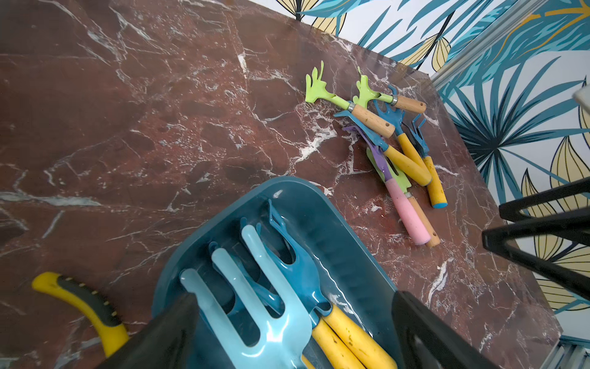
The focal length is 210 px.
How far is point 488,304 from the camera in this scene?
0.374 meters

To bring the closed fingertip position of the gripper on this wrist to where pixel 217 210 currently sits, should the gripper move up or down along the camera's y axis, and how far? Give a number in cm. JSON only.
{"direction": "up", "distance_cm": 2.4}

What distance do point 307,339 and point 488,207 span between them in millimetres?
601

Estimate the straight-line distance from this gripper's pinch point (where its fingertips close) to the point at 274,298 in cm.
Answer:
9.1

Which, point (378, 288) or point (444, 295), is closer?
point (378, 288)

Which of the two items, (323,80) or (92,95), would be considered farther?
(323,80)

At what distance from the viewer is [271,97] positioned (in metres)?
0.324

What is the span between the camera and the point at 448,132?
586 mm

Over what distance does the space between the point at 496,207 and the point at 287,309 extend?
2.137 feet

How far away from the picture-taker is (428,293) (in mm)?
318

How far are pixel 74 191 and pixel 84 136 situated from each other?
5.2 cm

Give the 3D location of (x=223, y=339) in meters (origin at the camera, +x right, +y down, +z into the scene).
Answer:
(-0.052, 0.107, 0.151)

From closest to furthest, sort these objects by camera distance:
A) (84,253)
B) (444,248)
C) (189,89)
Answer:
(84,253) < (189,89) < (444,248)

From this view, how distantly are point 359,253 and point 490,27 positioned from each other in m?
0.765

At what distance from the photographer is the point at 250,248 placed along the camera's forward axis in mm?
177

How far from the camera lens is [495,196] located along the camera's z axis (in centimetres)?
59.0

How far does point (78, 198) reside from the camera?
0.176 m

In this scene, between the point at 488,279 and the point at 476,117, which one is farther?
the point at 476,117

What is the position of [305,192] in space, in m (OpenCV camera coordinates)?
(0.012, 0.008, 0.210)

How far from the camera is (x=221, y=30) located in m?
0.329

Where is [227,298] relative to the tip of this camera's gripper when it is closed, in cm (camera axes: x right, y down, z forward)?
(-6.1, 4.8, 9.4)

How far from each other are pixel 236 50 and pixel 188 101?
0.131 meters

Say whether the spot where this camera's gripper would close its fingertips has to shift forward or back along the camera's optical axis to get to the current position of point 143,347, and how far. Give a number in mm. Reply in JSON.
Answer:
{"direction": "back", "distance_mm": 32}

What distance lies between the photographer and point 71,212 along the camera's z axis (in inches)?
6.71

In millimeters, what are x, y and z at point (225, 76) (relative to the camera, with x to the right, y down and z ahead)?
(-99, -145, 298)

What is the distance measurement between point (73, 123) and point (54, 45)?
0.090 m

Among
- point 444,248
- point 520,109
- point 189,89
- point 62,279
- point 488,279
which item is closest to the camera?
point 62,279
